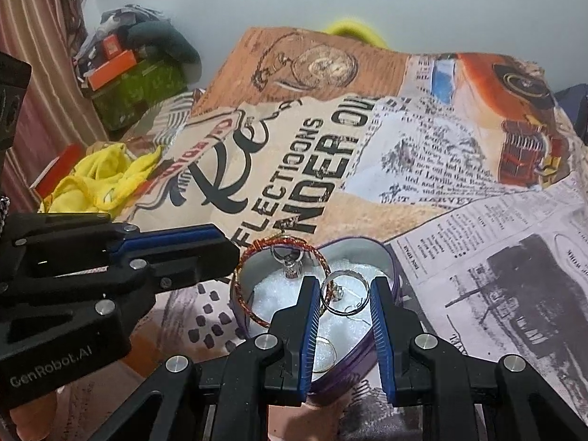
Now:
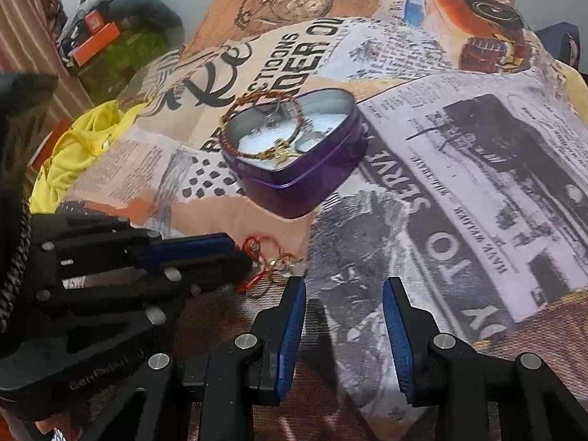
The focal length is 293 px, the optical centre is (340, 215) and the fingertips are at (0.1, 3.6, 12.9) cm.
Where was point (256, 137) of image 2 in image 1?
[273, 290]
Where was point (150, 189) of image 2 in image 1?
[152, 325]
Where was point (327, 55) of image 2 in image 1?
[356, 159]
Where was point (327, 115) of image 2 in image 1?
[361, 272]
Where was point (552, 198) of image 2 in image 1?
[584, 381]
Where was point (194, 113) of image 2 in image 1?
[200, 215]
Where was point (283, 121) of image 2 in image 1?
[307, 270]
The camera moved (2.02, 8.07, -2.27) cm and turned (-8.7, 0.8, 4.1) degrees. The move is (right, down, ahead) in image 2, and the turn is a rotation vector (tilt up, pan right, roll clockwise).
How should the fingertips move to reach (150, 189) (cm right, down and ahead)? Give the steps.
Same point in image 1: (152, 325)
Lens distortion: too large to triangulate
Depth ≈ 19.3 cm
Right of the camera ≈ -14.8 cm
Down from the camera ≈ -2.0 cm
From the fingertips = (right, down, depth) - fingertips = (-14.8, -2.0, 19.3) - (0.1, 3.6, 12.9) = (-14.9, -5.6, 6.4) cm
Would closing now pinch that exact spot? no
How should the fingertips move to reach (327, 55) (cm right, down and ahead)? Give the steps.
Same point in image 1: (356, 159)
Lens distortion: too large to triangulate
Depth ≈ 29.2 cm
Right of the camera ≈ -1.4 cm
Down from the camera ≈ -17.8 cm
From the fingertips = (right, down, depth) - fingertips = (-1.4, -17.8, 29.2) - (0.1, 3.6, 12.9) = (-1.5, -21.4, 16.3) cm
Would closing now pinch that exact spot? no
